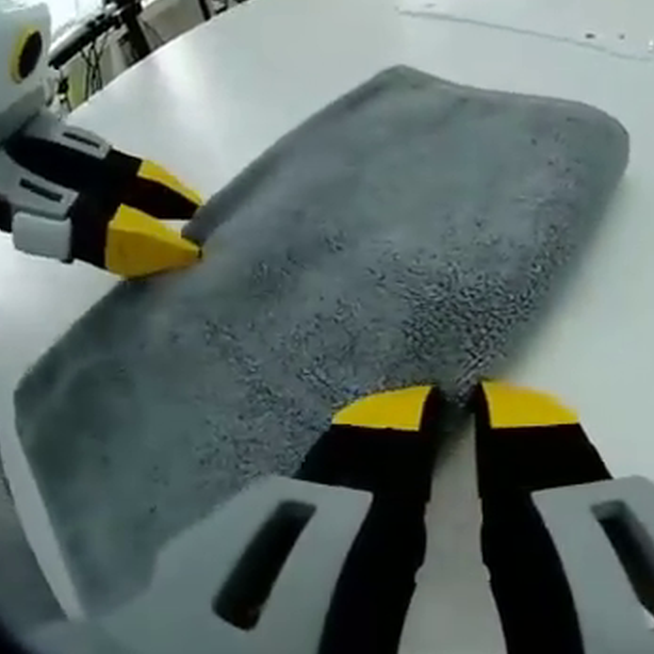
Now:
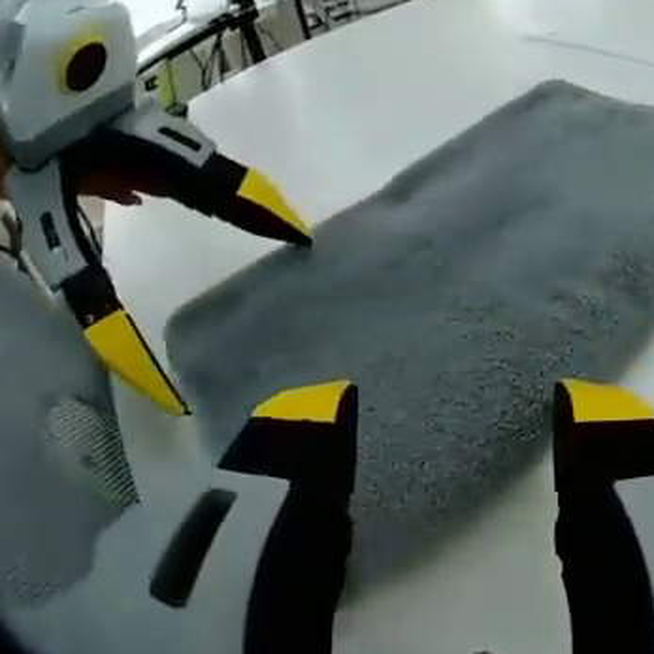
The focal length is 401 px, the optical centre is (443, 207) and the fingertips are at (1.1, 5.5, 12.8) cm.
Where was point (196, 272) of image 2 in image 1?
[46, 327]
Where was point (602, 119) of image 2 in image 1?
[446, 112]
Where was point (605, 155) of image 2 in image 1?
[449, 152]
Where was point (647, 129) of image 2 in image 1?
[503, 120]
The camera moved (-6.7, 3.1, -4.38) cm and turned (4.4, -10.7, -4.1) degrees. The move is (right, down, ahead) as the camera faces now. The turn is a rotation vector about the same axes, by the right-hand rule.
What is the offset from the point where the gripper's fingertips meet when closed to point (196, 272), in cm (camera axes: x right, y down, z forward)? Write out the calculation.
Same point in image 1: (46, 327)
Lens distortion: too large to triangulate
Depth by eye: about 25.0 cm
Right of the camera: about -18.0 cm
Down from the camera: about 4.7 cm
From the fingertips = (right, down, depth) - fingertips = (-18.0, 4.7, 25.0) - (1.1, 5.5, 12.8) = (-19.1, -0.8, 12.2) cm
Between the fingers? no
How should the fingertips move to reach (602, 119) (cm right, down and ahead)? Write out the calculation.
Same point in image 1: (446, 112)
Lens distortion: too large to triangulate
Depth by eye: about 26.9 cm
Right of the camera: about 11.5 cm
Down from the camera: about -6.4 cm
From the fingertips = (right, down, depth) - fingertips = (11.5, -6.4, 26.9) - (1.1, 5.5, 12.8) = (10.4, -11.9, 14.1) cm
Between the fingers? no
